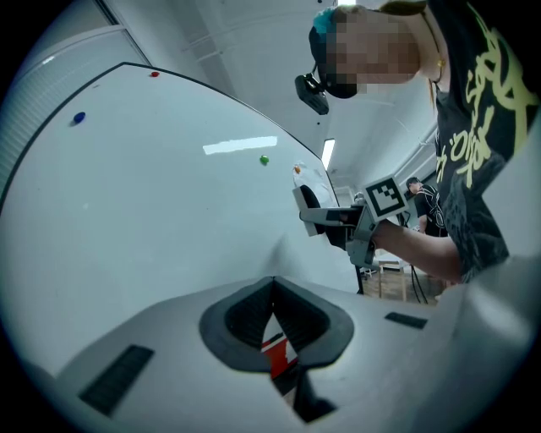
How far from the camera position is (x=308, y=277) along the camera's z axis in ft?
1.050

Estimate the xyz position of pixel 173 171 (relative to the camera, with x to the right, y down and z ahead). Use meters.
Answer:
(-0.166, -0.079, 0.185)

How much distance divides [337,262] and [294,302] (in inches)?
19.16

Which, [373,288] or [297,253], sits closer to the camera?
[297,253]

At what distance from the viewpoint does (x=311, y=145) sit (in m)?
2.715

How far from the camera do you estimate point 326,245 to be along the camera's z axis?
45.1cm

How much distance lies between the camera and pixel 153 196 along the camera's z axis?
152 millimetres

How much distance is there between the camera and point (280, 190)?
37.6cm

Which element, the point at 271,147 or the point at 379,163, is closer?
the point at 271,147

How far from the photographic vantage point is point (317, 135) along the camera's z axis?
8.068 feet

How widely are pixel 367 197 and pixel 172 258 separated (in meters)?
0.305

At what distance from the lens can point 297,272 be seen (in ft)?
0.975

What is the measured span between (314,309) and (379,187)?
0.212 meters

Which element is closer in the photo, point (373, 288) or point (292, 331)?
point (292, 331)

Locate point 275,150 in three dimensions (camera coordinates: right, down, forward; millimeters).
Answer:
(25, -256, 466)

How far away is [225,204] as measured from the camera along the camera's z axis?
0.773 ft

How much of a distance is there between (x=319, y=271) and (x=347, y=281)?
0.256 metres

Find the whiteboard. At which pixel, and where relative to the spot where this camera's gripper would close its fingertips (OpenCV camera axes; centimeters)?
(152, 211), offset (-17.5, -6.0, 3.5)
